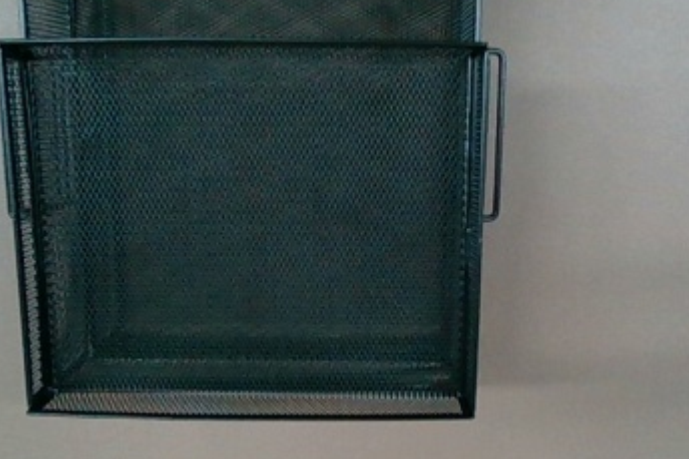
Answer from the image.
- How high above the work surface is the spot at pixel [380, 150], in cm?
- About 1.8cm.
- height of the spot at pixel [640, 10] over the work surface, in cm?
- About 0.0cm.
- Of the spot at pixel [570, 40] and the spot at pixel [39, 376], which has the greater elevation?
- The spot at pixel [39, 376].
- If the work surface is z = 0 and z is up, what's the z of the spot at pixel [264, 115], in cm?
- About 2.1cm.
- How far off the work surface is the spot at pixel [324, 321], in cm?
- About 1.6cm.
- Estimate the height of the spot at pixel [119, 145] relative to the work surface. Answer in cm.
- About 2.0cm.
